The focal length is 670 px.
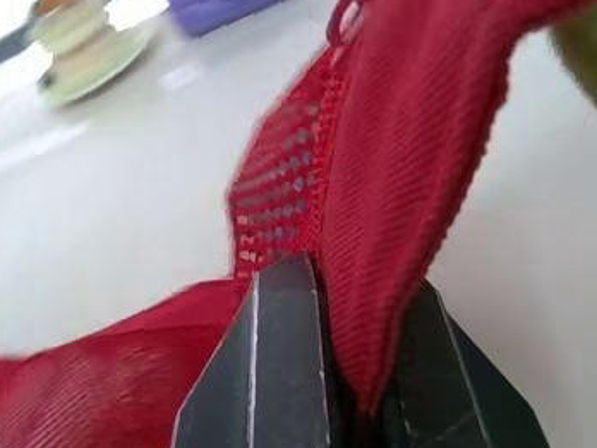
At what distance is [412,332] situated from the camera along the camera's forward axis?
68 mm

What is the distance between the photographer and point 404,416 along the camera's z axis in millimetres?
60

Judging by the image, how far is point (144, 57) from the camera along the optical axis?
1.887 ft

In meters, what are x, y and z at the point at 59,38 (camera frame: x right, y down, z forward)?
(-0.200, -0.155, 0.546)

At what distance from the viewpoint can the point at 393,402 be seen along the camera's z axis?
62 mm

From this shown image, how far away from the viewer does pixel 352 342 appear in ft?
0.22

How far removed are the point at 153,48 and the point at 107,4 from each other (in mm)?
53

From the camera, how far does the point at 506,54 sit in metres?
0.06

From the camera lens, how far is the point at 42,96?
24.75 inches

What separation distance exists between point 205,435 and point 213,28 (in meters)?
0.51

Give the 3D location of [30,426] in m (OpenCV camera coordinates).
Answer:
(-0.094, 0.071, 0.224)

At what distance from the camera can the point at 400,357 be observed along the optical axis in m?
0.07

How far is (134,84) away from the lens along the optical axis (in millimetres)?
537

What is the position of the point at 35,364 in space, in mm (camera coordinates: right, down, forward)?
(-103, 55, 253)
